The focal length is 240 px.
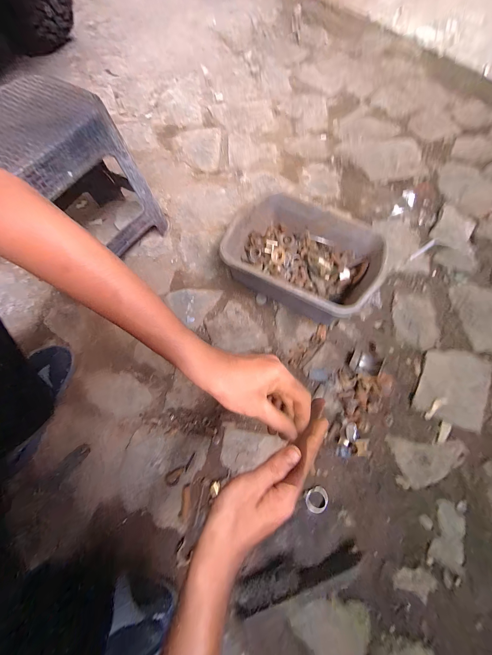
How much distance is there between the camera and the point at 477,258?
0.64m

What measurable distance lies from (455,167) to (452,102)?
1.247 feet

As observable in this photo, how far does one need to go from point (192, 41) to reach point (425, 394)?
161.5 centimetres

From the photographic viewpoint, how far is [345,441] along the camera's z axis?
0.49 m

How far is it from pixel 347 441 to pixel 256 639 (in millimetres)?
357

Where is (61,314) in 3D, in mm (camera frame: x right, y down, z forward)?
(-462, -32, 592)

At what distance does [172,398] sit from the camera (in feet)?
1.74

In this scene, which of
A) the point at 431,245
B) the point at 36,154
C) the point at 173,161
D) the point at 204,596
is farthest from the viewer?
the point at 173,161

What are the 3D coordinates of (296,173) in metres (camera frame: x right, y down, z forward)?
(0.167, -0.512, 0.784)

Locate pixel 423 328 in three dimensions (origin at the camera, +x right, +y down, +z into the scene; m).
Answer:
(0.436, 0.001, 0.583)

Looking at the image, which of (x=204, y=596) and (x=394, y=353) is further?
(x=394, y=353)

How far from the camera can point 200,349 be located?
23.4cm

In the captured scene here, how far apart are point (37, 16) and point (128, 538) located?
1.61 metres

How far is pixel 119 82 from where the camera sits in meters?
0.91

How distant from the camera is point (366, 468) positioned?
1.598 feet

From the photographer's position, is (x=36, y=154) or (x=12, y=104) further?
(x=12, y=104)

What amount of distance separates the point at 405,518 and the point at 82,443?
25.86 inches

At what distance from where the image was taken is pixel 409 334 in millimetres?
573

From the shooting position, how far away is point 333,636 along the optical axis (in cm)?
39.7

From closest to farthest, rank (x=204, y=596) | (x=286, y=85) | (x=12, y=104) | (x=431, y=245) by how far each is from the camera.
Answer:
1. (x=204, y=596)
2. (x=12, y=104)
3. (x=431, y=245)
4. (x=286, y=85)

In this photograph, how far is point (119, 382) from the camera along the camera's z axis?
0.55m

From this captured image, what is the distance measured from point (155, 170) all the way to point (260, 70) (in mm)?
680

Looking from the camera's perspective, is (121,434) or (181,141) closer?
(121,434)
